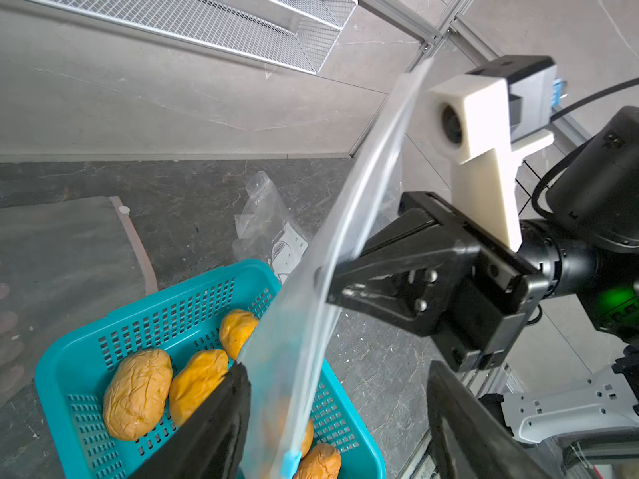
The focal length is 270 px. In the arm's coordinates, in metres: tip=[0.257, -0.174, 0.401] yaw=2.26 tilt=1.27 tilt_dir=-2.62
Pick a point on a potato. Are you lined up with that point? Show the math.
Potato: at (138, 388)
Where the gripper would land if lowered vertically: (193, 466)
Error right in the picture ≈ -0.090 m
Error up in the picture ≈ 0.061 m
Picture right, in the arm's axes = (cos(yaw), sin(yaw)) = (cos(2.26), sin(2.26)) = (-0.636, 0.772)
Picture up, in the arm's axes = (-sin(yaw), cos(yaw)) = (-0.772, -0.636)
Move = error right · picture right + error up · picture up = -0.090 · (-0.636, 0.772) + 0.061 · (-0.772, -0.636) = (0.010, -0.108) m
Target = tip + move = (0.257, -0.174) + (0.010, -0.108) = (0.267, -0.282) m
Length of the move = √(0.010² + (-0.108)²) = 0.108 m
Lined up (within 0.02 m)? 0.108 ≥ 0.02, so no
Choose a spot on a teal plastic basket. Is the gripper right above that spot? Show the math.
Teal plastic basket: at (173, 320)
Where the gripper would land if lowered vertically: (193, 466)
Error right in the picture ≈ -0.083 m
Error up in the picture ≈ 0.140 m
Picture right, in the arm's axes = (cos(yaw), sin(yaw)) = (cos(2.26), sin(2.26)) = (-0.636, 0.772)
Picture up, in the arm's axes = (-sin(yaw), cos(yaw)) = (-0.772, -0.636)
Move = error right · picture right + error up · picture up = -0.083 · (-0.636, 0.772) + 0.140 · (-0.772, -0.636) = (-0.055, -0.153) m
Target = tip + move = (0.257, -0.174) + (-0.055, -0.153) = (0.202, -0.327) m
Length of the move = √((-0.055)² + (-0.153)²) = 0.163 m
Lined up (within 0.02 m)? 0.163 ≥ 0.02, so no
